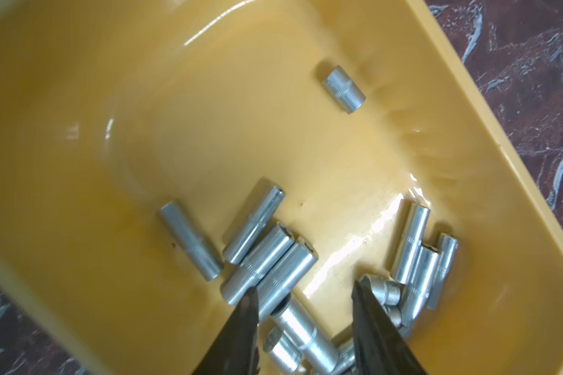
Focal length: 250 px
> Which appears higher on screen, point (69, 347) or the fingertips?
the fingertips
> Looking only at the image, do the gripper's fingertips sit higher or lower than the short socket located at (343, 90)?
lower
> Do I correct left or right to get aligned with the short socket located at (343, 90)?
right
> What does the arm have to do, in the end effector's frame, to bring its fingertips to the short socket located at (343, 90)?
right 2.0 cm, up 5.3 cm, forward 8.0 cm
